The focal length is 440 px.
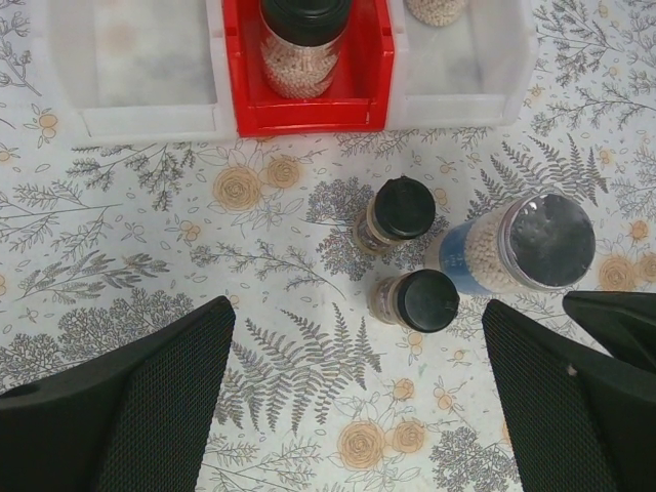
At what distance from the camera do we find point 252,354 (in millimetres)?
364

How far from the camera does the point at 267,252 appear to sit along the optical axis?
1.234ft

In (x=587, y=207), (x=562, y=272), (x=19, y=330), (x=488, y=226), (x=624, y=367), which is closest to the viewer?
(x=624, y=367)

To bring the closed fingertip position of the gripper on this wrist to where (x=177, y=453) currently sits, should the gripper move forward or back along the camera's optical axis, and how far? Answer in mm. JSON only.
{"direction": "back", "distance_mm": 41}

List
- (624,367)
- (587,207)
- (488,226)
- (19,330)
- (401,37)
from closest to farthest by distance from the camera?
(624,367), (488,226), (401,37), (19,330), (587,207)

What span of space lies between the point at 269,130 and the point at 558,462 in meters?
0.314

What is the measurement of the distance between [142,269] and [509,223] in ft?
0.921

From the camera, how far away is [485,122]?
0.375 m

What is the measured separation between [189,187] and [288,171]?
83 mm

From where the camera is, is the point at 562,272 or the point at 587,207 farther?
the point at 587,207

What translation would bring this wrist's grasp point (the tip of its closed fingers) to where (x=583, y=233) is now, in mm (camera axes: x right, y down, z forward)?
(139, -28, 96)

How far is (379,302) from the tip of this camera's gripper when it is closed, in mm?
202

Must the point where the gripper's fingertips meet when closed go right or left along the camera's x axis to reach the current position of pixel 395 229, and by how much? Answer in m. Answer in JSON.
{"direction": "right", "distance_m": 0.032}

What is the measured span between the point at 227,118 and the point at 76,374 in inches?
11.15

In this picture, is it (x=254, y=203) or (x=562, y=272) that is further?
(x=254, y=203)

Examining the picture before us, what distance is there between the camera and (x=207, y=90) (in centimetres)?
38.8

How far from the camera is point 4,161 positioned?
0.366 meters

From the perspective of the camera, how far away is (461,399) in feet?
1.231

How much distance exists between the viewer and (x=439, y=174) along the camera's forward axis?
0.401 metres

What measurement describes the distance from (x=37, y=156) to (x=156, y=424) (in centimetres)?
35.1

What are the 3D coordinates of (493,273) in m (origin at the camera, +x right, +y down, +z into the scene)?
(0.104, 0.017, 0.267)

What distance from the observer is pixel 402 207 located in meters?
0.282

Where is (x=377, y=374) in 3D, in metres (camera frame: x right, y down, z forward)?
(0.043, 0.109, 0.371)

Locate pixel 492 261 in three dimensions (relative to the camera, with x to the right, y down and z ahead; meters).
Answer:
(0.101, 0.010, 0.261)

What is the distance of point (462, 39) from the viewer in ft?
1.376

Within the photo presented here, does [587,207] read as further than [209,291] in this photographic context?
Yes

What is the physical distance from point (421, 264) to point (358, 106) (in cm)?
14.6
